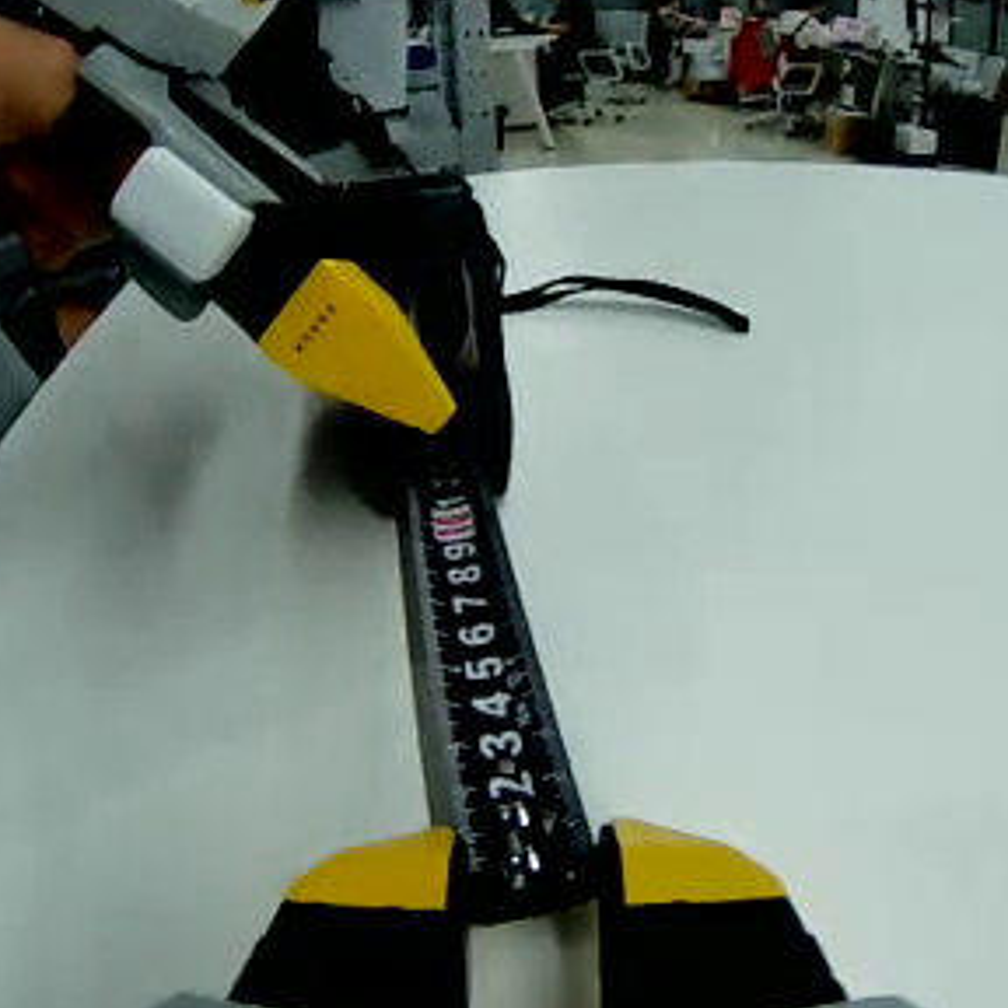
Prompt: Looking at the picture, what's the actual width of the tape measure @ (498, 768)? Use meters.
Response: 0.026 meters

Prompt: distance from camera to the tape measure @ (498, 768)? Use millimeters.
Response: 127 millimeters

